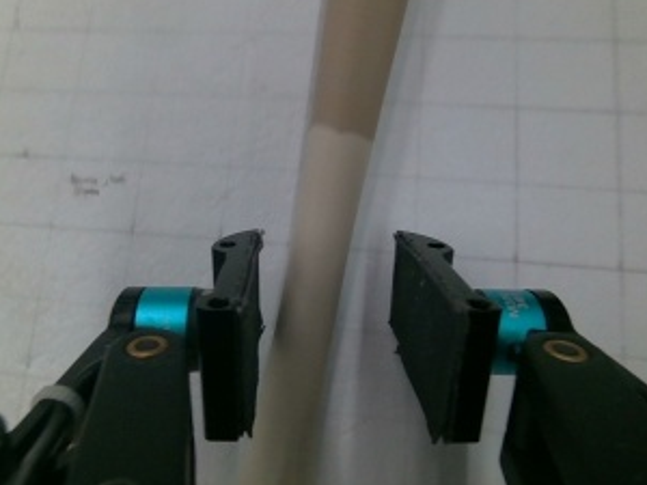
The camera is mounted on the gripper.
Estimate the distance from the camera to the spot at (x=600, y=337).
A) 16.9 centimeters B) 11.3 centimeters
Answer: B
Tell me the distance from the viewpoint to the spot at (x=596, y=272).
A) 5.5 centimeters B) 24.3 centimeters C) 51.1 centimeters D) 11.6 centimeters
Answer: D
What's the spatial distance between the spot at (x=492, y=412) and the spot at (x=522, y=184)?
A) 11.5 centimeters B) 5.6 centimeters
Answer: B
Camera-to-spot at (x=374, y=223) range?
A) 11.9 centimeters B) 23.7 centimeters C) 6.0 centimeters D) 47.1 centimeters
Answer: A
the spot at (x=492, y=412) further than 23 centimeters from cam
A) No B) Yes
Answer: A
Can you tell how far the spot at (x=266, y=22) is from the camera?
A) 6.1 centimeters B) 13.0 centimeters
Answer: B
